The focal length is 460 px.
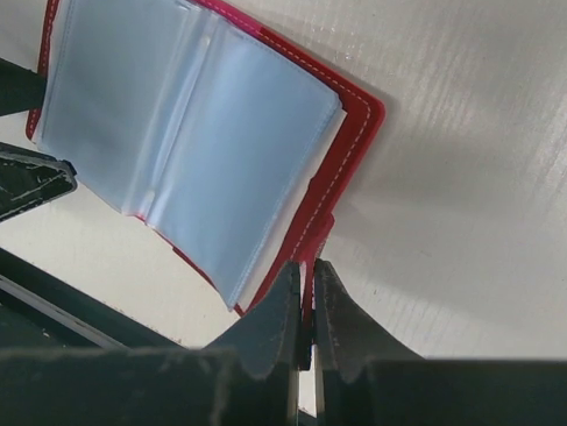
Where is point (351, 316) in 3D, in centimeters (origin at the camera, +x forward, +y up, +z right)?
(9.5, -2.2, 1.4)

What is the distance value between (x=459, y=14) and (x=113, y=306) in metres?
0.210

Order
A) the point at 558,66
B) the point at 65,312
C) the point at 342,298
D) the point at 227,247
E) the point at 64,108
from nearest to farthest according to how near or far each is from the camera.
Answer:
the point at 342,298 → the point at 558,66 → the point at 227,247 → the point at 64,108 → the point at 65,312

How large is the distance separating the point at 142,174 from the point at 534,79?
0.156m

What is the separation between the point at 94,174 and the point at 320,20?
123 mm

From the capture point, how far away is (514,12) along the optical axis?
0.448 feet

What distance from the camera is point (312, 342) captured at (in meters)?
0.094

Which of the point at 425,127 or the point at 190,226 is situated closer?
the point at 425,127

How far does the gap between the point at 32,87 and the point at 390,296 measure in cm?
18.5

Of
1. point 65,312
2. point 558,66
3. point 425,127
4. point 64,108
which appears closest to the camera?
point 558,66

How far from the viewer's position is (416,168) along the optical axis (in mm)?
159

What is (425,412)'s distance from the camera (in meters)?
0.030

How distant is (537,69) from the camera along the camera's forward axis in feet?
0.450

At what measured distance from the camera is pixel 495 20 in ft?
0.457

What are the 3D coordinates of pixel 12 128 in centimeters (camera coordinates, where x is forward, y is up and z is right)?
(24.0, 4.3, -13.8)

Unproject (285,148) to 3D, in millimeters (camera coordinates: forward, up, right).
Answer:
(167, 24, 1)

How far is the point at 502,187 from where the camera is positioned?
149 millimetres

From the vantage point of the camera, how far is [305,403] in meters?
0.107

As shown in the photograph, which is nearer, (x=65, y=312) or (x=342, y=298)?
(x=342, y=298)

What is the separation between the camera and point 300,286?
0.117 m

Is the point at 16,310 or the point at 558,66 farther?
the point at 16,310

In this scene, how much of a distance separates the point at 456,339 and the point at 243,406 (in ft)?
0.487

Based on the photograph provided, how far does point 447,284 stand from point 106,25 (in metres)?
0.173
